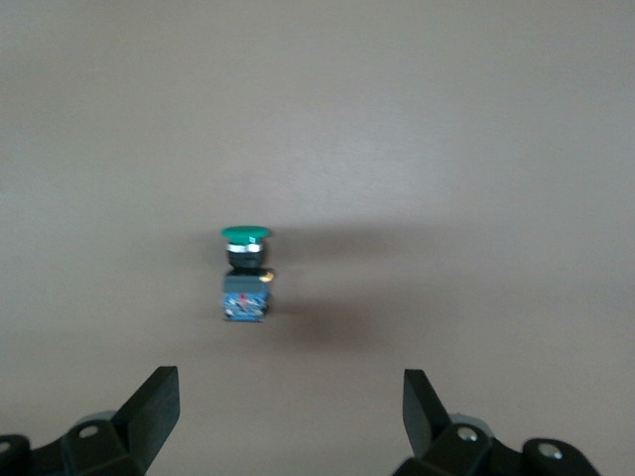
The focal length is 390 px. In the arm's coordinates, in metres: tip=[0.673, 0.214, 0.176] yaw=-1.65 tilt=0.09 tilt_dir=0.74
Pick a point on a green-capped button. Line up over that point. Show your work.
Green-capped button: at (239, 235)
Going straight down, the gripper lands at: (319, 294)
Gap right in the picture ≈ -0.063 m
Gap up in the picture ≈ 0.054 m
Picture right, in the arm's axes = (cos(yaw), sin(yaw)) = (cos(-1.65), sin(-1.65)) = (-0.079, -0.997)
Picture up, in the arm's axes = (-sin(yaw), cos(yaw)) = (0.997, -0.079)
Move = gap right × picture right + gap up × picture up = -0.063 × (-0.079, -0.997) + 0.054 × (0.997, -0.079) = (0.059, 0.059) m
Goal = tip + move = (0.673, 0.214) + (0.059, 0.059) = (0.732, 0.273) m
Length of the move = √(0.059² + 0.059²) = 0.083 m
Lined up before moving (within 0.02 m)? 0.083 ≥ 0.02, so no
